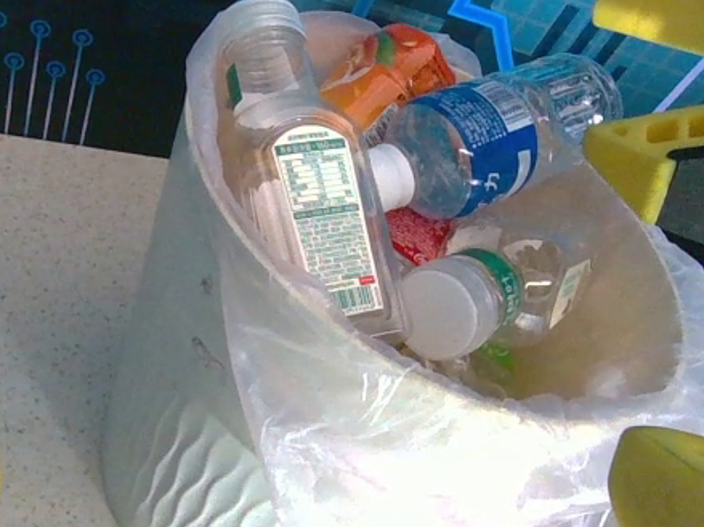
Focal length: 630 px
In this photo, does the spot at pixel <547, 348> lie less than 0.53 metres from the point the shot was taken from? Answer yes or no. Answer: Yes
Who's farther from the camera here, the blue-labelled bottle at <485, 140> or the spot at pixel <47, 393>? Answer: the spot at pixel <47, 393>
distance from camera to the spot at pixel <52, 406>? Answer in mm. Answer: Depth: 443 millimetres.
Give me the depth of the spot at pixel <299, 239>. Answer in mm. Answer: About 232 millimetres.
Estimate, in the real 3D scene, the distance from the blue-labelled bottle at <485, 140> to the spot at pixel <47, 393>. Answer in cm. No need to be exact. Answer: roughly 36 centimetres
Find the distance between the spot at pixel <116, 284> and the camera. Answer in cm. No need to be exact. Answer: About 54 centimetres from the camera.
